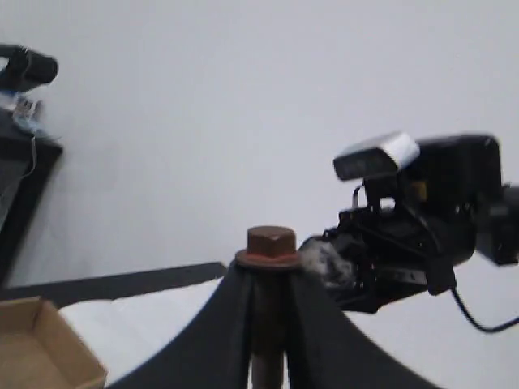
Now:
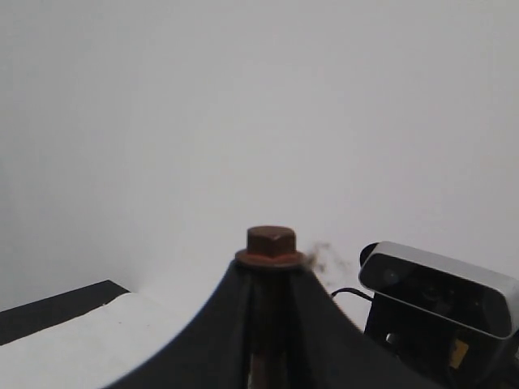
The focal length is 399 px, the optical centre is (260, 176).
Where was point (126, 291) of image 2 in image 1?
hidden
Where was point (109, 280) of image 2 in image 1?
[218, 262]
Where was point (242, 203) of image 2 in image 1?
[341, 201]
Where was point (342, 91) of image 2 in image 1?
[445, 96]
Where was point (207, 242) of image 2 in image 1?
[307, 235]
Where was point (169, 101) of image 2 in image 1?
[281, 107]
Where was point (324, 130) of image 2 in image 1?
[425, 133]
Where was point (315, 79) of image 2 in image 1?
[419, 84]
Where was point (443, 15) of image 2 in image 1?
out of view
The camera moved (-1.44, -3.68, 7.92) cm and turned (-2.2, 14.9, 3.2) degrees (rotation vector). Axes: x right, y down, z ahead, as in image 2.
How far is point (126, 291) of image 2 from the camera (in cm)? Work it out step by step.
Same point in image 1: hidden, so can't triangulate
Depth ≈ 85.6 cm
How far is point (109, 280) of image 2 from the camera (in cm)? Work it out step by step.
Same point in image 1: (218, 262)
Lens distortion: small
With the camera's turn undone = (218, 262) rotated by (2.2, -14.9, -3.2) degrees = (113, 256)
Shift in y = 256 − 280 = -24 px
Pixels from centre = 256 − 176 = 80 px
Depth = (focal length × move down − pixels from centre × move ahead) ÷ shift = (399 × (-3.68) − 80 × 7.92) ÷ (-24) = (-1468.32 − 633.6) ÷ (-24) = -2101.92 ÷ (-24) = 87.6 cm
